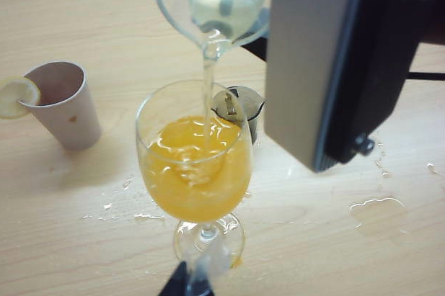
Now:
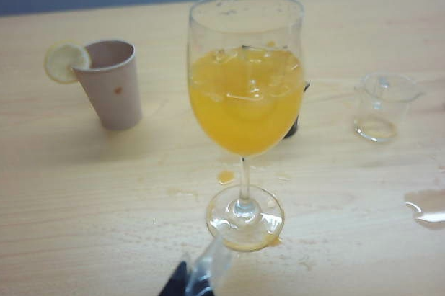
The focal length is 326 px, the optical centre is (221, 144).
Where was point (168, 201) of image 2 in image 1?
[136, 229]
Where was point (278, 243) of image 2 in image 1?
[240, 263]
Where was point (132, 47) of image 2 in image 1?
[82, 72]
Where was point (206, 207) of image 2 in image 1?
[173, 233]
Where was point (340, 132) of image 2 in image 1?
hidden
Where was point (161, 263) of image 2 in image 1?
[135, 295]
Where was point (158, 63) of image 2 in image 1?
[112, 61]
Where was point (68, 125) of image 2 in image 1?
[25, 147]
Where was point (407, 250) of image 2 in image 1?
[349, 261]
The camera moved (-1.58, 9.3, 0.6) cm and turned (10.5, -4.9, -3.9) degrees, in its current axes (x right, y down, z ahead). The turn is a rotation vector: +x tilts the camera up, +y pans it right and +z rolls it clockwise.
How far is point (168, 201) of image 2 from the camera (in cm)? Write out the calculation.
In image 1: (136, 229)
Lens distortion: small
Corrected for the turn = (136, 229) rotated by (-10.5, 4.9, 3.9) degrees = (153, 289)
Disparity in y = 289 - 201 = 88 px
Pixels from centre = 289 - 144 = 145 px
Depth = (focal length × move down - pixels from centre × move ahead) / disparity = (326 × 9.3 - 145 × 0.6) / 88 = (3031.8 - 87) / 88 = 2944.8 / 88 = 33.5 cm
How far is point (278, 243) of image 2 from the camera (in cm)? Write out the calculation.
In image 1: (240, 263)
Lens distortion: small
Corrected for the turn = (240, 263) rotated by (-10.5, 4.9, 3.9) degrees = (260, 340)
Disparity in y = 340 - 243 = 97 px
Pixels from centre = 340 - 144 = 196 px
Depth = (focal length × move down - pixels from centre × move ahead) / disparity = (326 × 9.3 - 196 × 0.6) / 97 = (3031.8 - 117.6) / 97 = 2914.2 / 97 = 30.0 cm
